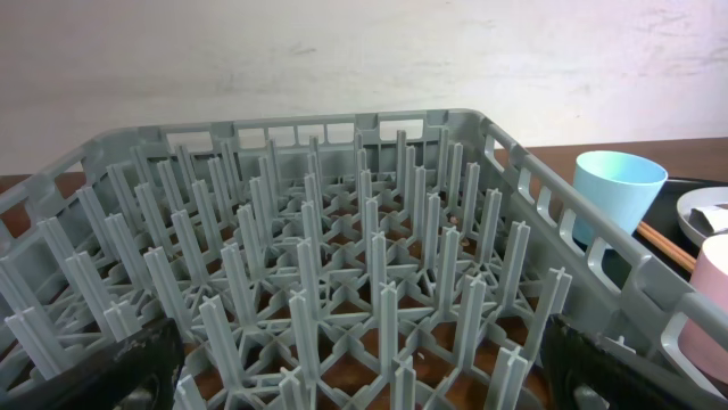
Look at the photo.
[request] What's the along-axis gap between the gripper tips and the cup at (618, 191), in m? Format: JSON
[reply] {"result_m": 0.240}
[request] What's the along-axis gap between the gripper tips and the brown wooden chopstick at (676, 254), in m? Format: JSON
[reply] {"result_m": 0.239}
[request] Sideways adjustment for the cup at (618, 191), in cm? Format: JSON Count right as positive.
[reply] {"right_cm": 23.4}
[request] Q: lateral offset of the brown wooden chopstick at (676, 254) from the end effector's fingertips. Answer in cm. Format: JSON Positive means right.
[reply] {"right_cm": 31.3}
